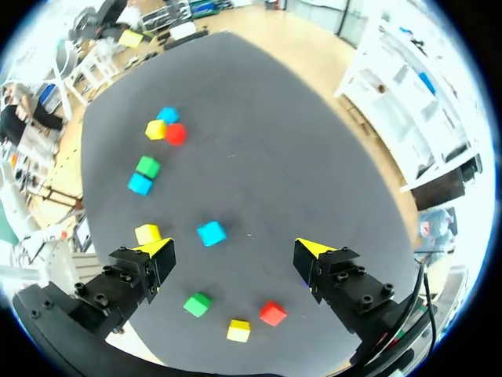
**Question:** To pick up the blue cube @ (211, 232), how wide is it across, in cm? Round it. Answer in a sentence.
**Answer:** The real width of the blue cube @ (211, 232) is roughly 4 cm.

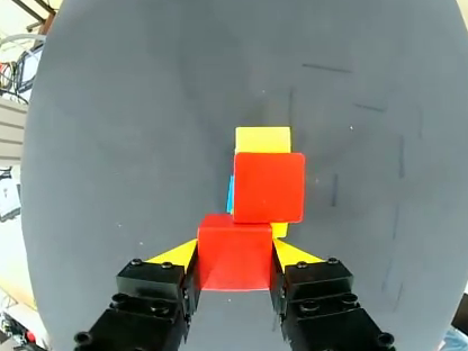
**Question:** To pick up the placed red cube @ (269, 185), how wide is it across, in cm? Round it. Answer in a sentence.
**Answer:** The real width of the placed red cube @ (269, 185) is roughly 3 cm.

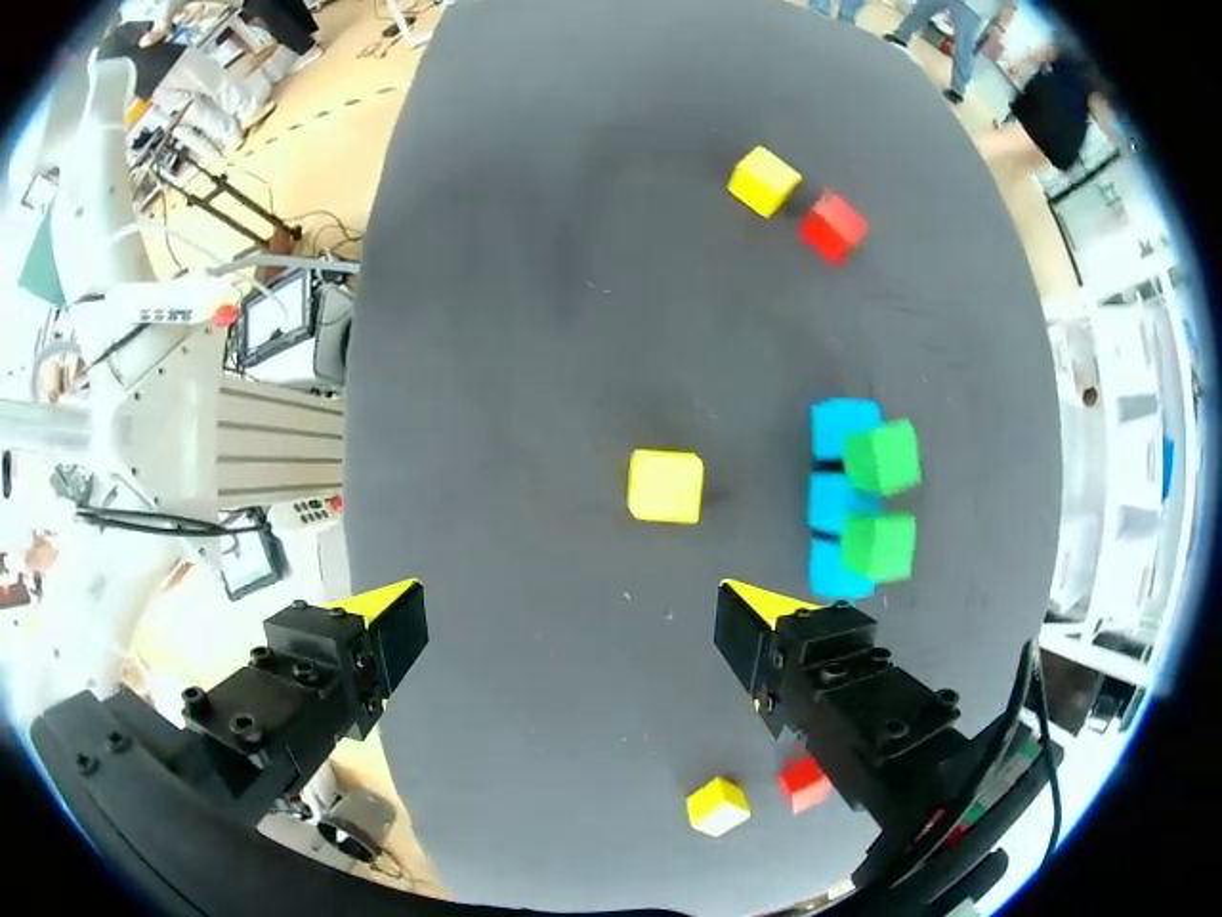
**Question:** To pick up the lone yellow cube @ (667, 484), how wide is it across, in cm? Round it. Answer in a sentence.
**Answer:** The real width of the lone yellow cube @ (667, 484) is roughly 4 cm.

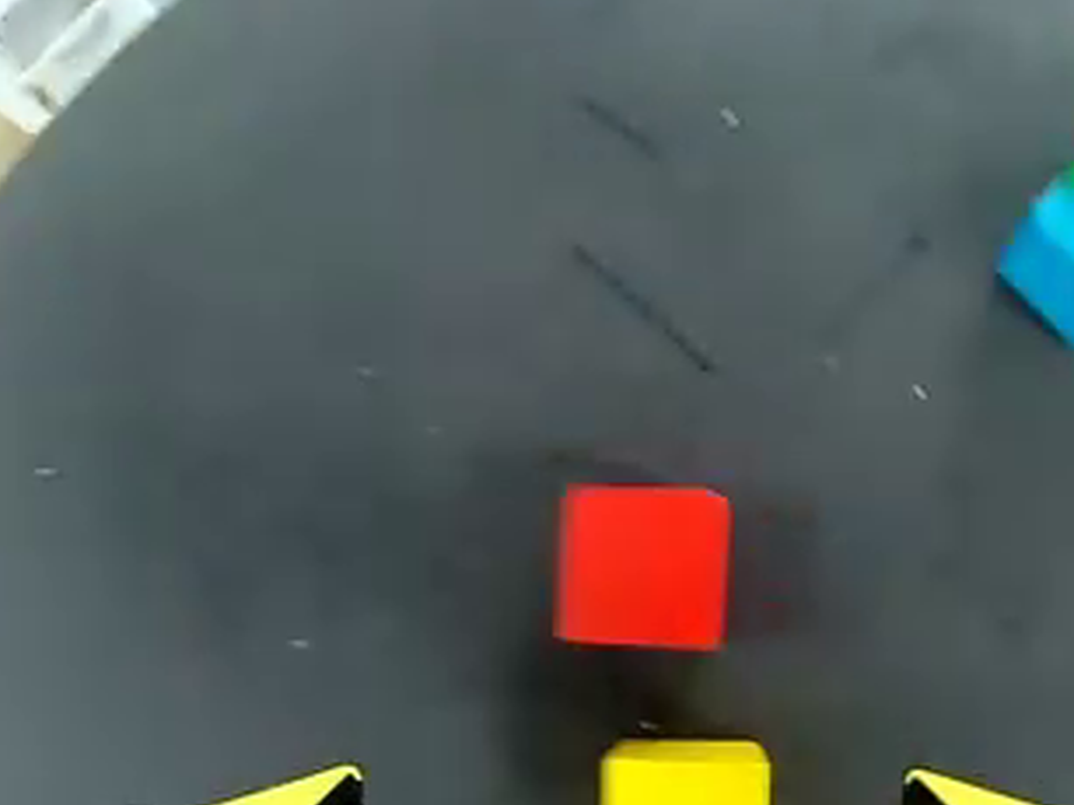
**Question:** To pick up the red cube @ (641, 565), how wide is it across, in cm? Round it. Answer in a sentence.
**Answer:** The real width of the red cube @ (641, 565) is roughly 3 cm.

